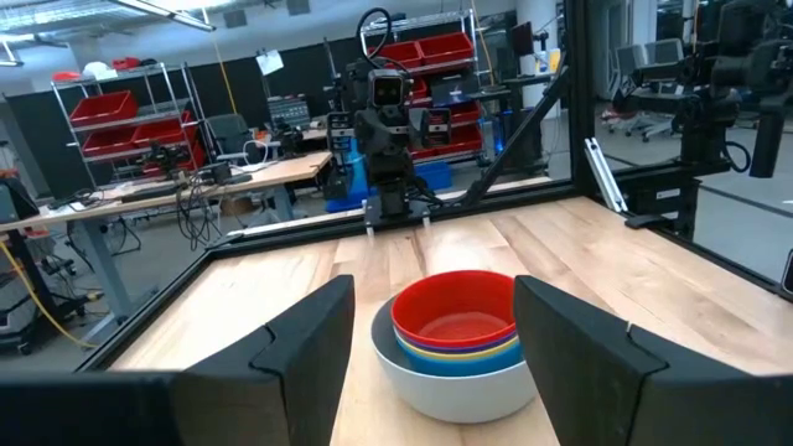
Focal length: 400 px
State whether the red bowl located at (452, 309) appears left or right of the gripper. Right.
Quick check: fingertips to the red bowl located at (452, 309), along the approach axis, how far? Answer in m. Roughly 0.250 m.
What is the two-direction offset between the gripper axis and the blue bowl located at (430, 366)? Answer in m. 0.012 m right; 0.142 m down.
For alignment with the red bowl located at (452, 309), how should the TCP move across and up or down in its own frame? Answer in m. 0.041 m right; 0.157 m down.
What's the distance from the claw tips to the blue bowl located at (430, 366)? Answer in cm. Roughly 20.5 cm.
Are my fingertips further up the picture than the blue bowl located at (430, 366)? Yes.
